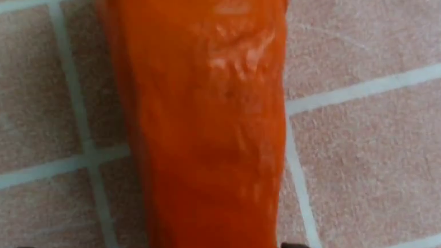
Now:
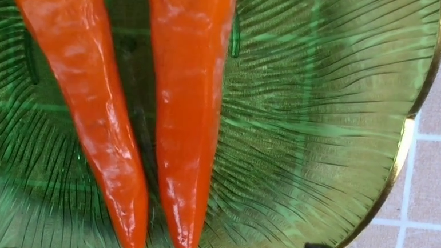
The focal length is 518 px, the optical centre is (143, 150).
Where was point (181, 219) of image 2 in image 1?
out of view
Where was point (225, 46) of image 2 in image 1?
out of view
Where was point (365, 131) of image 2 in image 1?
out of view
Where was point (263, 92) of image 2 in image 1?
out of view
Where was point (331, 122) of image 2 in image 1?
out of view
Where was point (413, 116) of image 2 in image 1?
out of view
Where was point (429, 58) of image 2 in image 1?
out of view
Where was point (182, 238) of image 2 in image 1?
out of view
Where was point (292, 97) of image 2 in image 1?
out of view
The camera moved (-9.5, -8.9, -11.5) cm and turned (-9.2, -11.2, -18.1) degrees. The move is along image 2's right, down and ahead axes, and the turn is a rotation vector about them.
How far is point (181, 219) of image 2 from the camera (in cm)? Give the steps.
Same point in image 1: out of view, so can't triangulate
Depth by eye: about 23.8 cm
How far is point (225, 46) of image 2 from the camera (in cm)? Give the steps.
Same point in image 1: out of view, so can't triangulate
Depth by eye: about 21.9 cm
